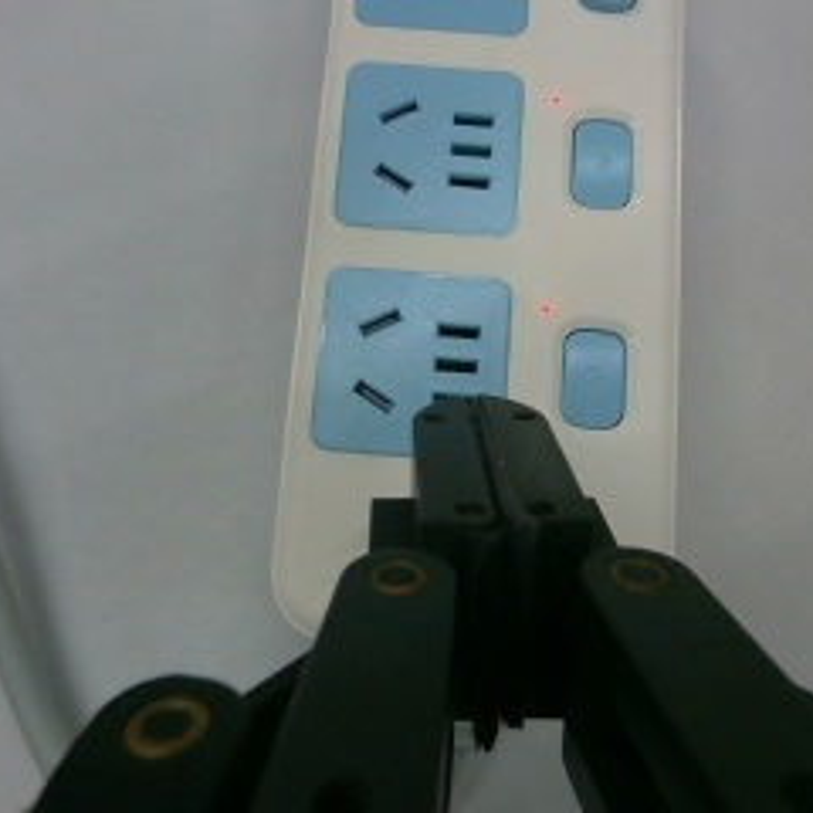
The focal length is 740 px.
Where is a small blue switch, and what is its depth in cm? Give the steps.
Location: (594, 350)
Edges: (594, 330), (594, 428)
Apparent size = 428 - 330 = 98 px
Actual size ≈ 1.8 cm
Depth = focal length × actual size / apparent size = 740 × 1.8 / 98 = 13.6 cm
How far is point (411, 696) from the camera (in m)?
0.06
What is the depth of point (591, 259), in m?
0.14
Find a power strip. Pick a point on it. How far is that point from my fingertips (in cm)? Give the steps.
Where the fingertips would meet: pixel (476, 455), depth ≈ 11.4 cm
Power strip: pixel (489, 262), depth ≈ 13.7 cm
Forward = object depth - fingertip depth = 13.7 - 11.4 = 2.3 cm
Right of the fingertips ≈ 0.4 cm
Down from the fingertips ≈ -3.4 cm
Total distance = √(forward² + right² + down²) = √(2.3² + 0.4² + (-3.4)²) = 4.1 cm
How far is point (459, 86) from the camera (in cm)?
14.2
